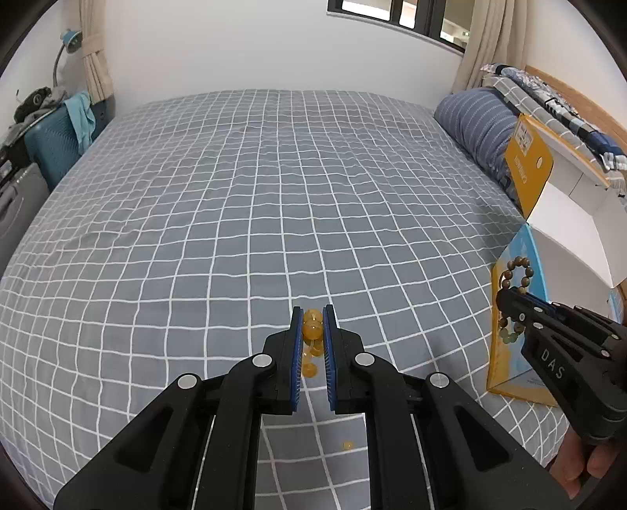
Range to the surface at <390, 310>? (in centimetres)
27.8 centimetres
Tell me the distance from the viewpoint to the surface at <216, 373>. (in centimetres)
20.9 centimetres
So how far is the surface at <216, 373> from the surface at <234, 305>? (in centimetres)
8.3 centimetres
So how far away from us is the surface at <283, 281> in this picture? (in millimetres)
295 millimetres
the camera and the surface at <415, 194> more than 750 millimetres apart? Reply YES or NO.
NO
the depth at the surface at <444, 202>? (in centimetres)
48.4 centimetres
